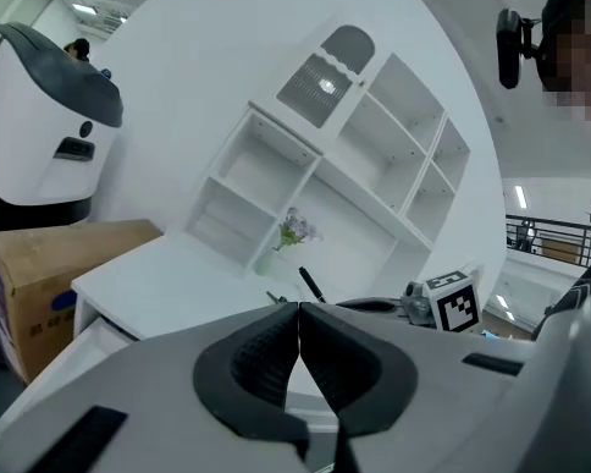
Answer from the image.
**checking depth order, the spot at x=265, y=182 or the spot at x=341, y=73 nearer the camera?
A. the spot at x=341, y=73
B. the spot at x=265, y=182**
A. the spot at x=341, y=73

**Which of the spot at x=320, y=193 and the spot at x=213, y=315 is at the front, depth-wise?
A. the spot at x=320, y=193
B. the spot at x=213, y=315**
B. the spot at x=213, y=315

**Check: the spot at x=136, y=258 nearer than 0.2 meters to camera?
A. Yes
B. No**
B. No

**What depth would a depth sensor at the camera report for the spot at x=385, y=194?
A. 1.658 meters
B. 1.178 meters
C. 0.836 meters**
C. 0.836 meters

**how far is it the spot at x=390, y=144 to the spot at x=385, y=194
A. 0.254 meters
B. 0.152 meters**
A. 0.254 meters

